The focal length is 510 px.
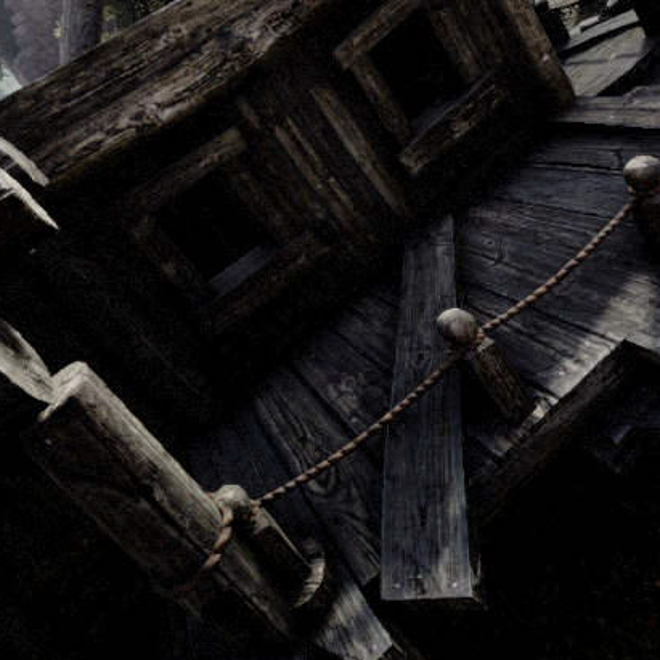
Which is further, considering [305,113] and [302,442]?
[305,113]

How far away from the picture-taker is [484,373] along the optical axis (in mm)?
2989

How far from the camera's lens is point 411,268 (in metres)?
4.67

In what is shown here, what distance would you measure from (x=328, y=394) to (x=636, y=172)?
2.57m

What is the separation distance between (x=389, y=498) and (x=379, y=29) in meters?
3.77

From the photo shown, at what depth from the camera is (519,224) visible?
4600 millimetres

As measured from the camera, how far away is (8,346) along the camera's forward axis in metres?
2.19

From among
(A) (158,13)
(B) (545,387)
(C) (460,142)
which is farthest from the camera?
(C) (460,142)

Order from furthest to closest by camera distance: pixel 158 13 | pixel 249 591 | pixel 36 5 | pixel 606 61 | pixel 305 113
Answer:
pixel 36 5 > pixel 606 61 > pixel 305 113 > pixel 158 13 > pixel 249 591

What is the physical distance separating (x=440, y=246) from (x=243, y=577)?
10.4ft

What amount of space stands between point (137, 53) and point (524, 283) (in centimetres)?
345

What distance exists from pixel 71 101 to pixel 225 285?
1932 millimetres

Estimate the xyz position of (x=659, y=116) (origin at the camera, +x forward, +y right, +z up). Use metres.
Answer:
(4.61, 2.89, 1.89)

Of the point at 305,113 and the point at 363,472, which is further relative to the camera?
the point at 305,113

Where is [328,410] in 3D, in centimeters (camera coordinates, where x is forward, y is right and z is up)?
(407, -2, -61)

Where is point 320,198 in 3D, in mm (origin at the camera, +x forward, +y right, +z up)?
(4690, -93, 1230)

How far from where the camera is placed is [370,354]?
431cm

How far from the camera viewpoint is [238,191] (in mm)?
4328

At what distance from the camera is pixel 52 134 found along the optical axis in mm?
3635

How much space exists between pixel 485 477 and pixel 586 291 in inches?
59.7

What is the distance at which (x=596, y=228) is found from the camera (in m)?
4.08

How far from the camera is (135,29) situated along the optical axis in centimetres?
363

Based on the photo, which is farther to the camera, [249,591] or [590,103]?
[590,103]
